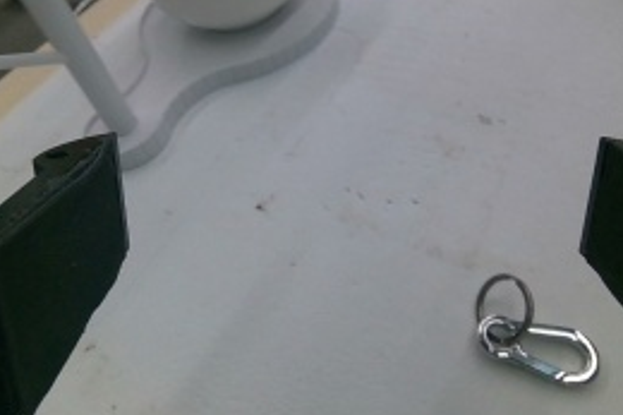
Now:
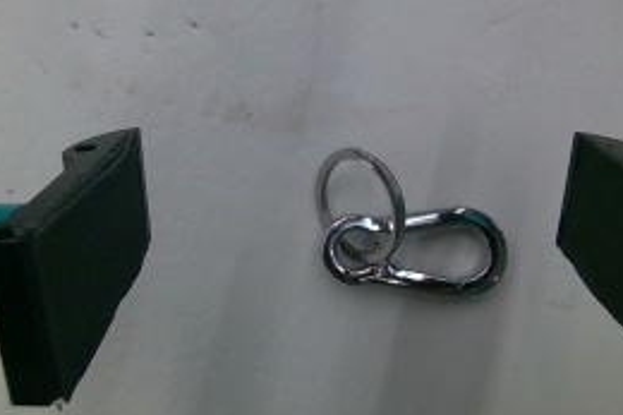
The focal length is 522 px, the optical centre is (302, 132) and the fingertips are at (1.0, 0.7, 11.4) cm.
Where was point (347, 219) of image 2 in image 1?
[495, 317]
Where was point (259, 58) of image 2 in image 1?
[451, 226]
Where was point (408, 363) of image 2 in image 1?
out of view
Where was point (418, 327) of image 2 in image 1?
[537, 402]
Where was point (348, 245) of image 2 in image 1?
[493, 335]
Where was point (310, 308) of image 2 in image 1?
[464, 372]
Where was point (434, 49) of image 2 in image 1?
[559, 240]
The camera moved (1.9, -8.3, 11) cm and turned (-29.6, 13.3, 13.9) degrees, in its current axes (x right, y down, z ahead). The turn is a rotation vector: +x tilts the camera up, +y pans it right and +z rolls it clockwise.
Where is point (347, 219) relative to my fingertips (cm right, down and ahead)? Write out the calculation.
Same point in image 1: (495, 317)
Lens distortion: small
With the camera's turn undone = (495, 317) rotated by (29.6, -13.3, -13.9) degrees = (365, 5)
Disparity in y = 5 - 219 = -214 px
Pixels from centre = 5 - 132 = -127 px
Depth = (focal length × move down - pixels from centre × move ahead) / disparity = (522 × (-8.3) - (-127) × 11) / (-214) = (-4332.6 - (-1397)) / (-214) = -2935.6 / (-214) = 13.7 cm
Right of the camera = (x - centre x) × depth / focal length = (347 - 302) × 13.7 / 522 = 1.2 cm
Down from the camera = (y - centre y) × depth / focal length = (219 - 132) × 13.7 / 522 = 2.3 cm
Offset = (right, down, depth) - fingertips = (1.2, 2.3, 13.7) - (1.0, 0.7, 11.4) = (0.2, 1.6, 2.3) cm
Is that point where the fingertips would close? no
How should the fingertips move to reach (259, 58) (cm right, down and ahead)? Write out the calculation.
Same point in image 1: (451, 226)
Lens distortion: small
With the camera's turn undone = (451, 226) rotated by (29.6, -13.3, -13.9) degrees = (314, -74)
Disparity in y = -74 - 58 = -132 px
Pixels from centre = -74 - 132 = -206 px
Depth = (focal length × move down - pixels from centre × move ahead) / disparity = (522 × (-8.3) - (-206) × 11) / (-132) = (-4332.6 - (-2266)) / (-132) = -2066.6 / (-132) = 15.7 cm
Right of the camera = (x - centre x) × depth / focal length = (259 - 302) × 15.7 / 522 = -1.3 cm
Down from the camera = (y - centre y) × depth / focal length = (58 - 132) × 15.7 / 522 = -2.2 cm
Offset = (right, down, depth) - fingertips = (-1.3, -2.2, 15.7) - (1.0, 0.7, 11.4) = (-2.3, -2.9, 4.3) cm
Is that point where the fingertips would close? no
